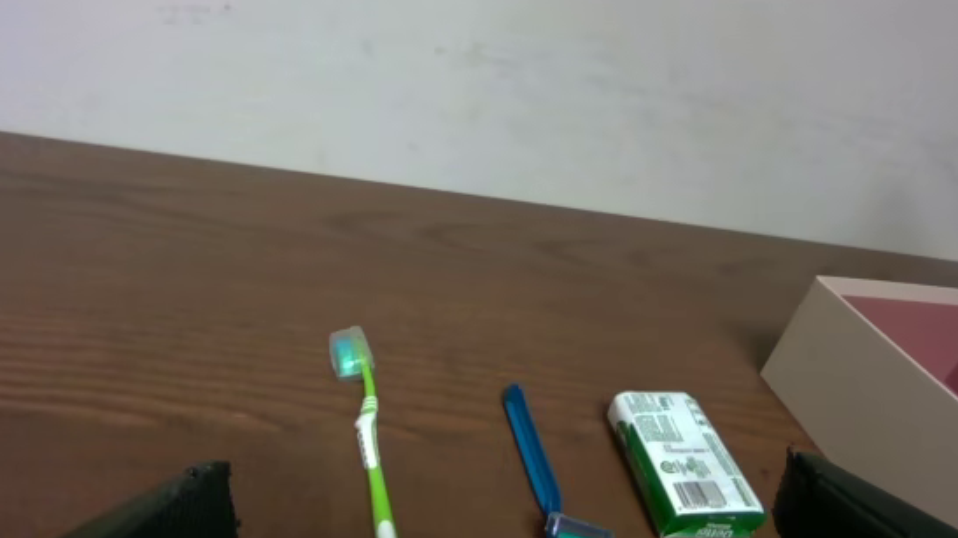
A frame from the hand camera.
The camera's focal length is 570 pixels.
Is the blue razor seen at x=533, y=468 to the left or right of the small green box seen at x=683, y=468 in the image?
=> left
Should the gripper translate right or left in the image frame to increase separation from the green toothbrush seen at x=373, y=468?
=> right
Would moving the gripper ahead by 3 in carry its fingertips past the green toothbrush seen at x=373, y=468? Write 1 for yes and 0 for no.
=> 0
